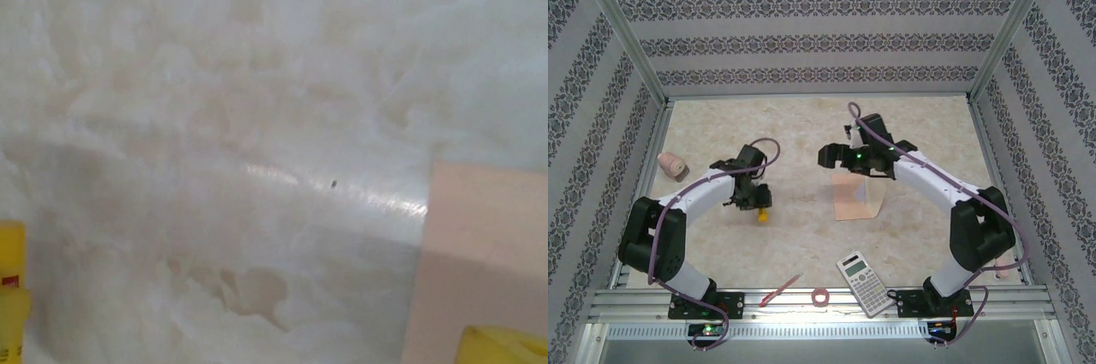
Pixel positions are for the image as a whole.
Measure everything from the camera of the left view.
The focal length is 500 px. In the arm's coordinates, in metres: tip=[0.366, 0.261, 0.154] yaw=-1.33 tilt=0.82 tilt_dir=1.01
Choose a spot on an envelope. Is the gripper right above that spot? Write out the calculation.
Envelope: at (513, 249)
Going straight down, the gripper lands at: (413, 277)
Offset right in the picture ≈ 0.037 m
Offset up in the picture ≈ 0.013 m
Picture right, in the arm's axes = (cos(yaw), sin(yaw)) = (cos(-1.33), sin(-1.33)) = (0.238, -0.971)
Picture up, in the arm's axes = (-sin(yaw), cos(yaw)) = (0.971, 0.238)
Move = offset right × picture right + offset up × picture up = 0.037 × (0.238, -0.971) + 0.013 × (0.971, 0.238) = (0.021, -0.033) m
Goal = tip + move = (0.366, 0.261) + (0.021, -0.033) = (0.387, 0.228) m
Distance to move = √(0.021² + (-0.033)²) = 0.039 m
Lined up (within 0.02 m)? 0.039 ≥ 0.02, so no
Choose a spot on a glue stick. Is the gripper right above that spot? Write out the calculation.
Glue stick: at (1, 247)
Going straight down, the gripper lands at: (413, 277)
Offset right in the picture ≈ -0.209 m
Offset up in the picture ≈ 0.008 m
Picture right, in the arm's axes = (cos(yaw), sin(yaw)) = (cos(-1.33), sin(-1.33)) = (0.238, -0.971)
Picture up, in the arm's axes = (-sin(yaw), cos(yaw)) = (0.971, 0.238)
Move = offset right × picture right + offset up × picture up = -0.209 × (0.238, -0.971) + 0.008 × (0.971, 0.238) = (-0.042, 0.205) m
Goal = tip + move = (0.366, 0.261) + (-0.042, 0.205) = (0.324, 0.466) m
Distance to move = √((-0.042)² + 0.205²) = 0.209 m
Lined up (within 0.02 m)? 0.209 ≥ 0.02, so no
